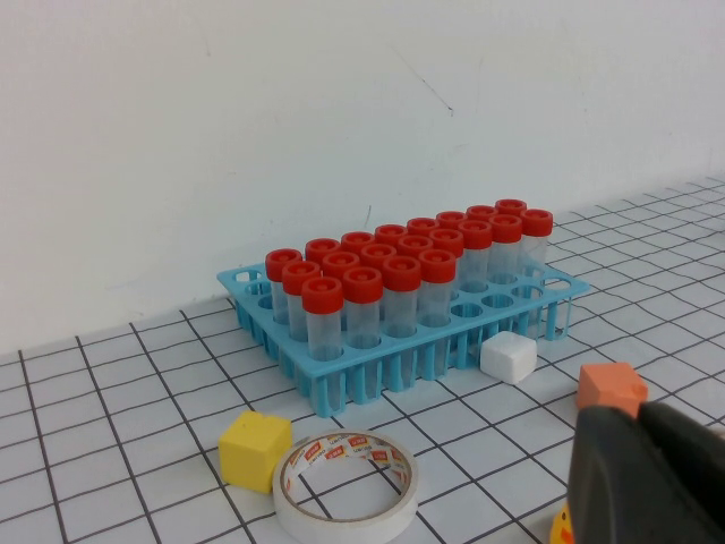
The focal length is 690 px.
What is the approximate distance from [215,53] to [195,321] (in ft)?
0.846

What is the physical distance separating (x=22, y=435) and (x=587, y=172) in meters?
0.800

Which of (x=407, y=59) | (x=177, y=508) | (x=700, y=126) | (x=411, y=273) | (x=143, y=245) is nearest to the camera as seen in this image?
(x=177, y=508)

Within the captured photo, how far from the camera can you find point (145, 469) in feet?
1.574

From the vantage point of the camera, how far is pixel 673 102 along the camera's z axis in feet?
3.440

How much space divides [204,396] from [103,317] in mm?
176

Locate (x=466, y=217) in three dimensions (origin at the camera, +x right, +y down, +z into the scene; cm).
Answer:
(9.4, -5.8, 64.5)

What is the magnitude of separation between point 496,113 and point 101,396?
1.860 feet

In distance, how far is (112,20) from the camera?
0.589 meters

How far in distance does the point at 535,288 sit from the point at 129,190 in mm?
388

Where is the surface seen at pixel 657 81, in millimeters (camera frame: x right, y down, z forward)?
(422, -287, 1007)

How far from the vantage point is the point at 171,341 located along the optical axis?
2.135 feet

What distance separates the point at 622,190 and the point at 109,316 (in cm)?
76.7

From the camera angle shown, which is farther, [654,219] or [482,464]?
[654,219]

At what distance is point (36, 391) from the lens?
57.3 cm

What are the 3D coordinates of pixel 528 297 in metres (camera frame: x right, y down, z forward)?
(0.148, 0.017, 0.628)

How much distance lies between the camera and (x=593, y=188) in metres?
1.025

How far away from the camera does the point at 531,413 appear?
1.766ft

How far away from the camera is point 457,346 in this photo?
592mm

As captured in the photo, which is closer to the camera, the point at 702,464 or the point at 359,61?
the point at 702,464

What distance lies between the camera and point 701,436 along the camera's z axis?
0.100 metres

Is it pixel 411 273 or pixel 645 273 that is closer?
pixel 411 273

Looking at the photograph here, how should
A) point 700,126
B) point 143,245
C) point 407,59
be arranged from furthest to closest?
point 700,126 > point 407,59 > point 143,245
